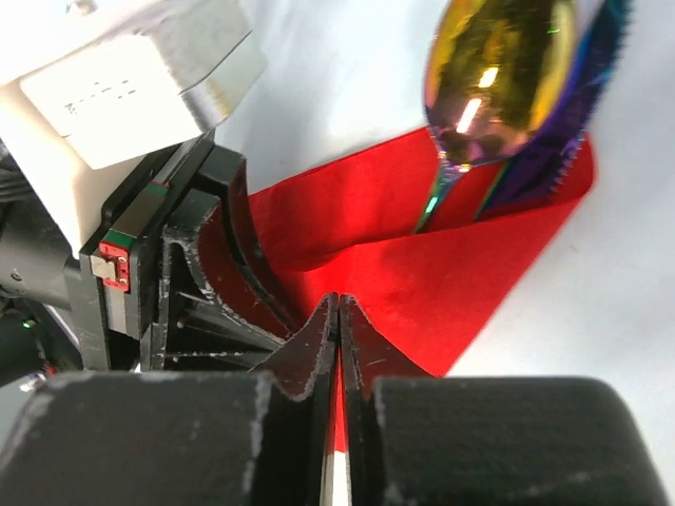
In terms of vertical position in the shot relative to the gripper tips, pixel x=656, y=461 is further down.
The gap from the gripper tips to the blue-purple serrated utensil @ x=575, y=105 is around 10.1 centimetres.
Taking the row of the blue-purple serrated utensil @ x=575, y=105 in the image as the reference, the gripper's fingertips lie below it.
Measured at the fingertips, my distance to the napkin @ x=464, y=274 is 5.4 centimetres.
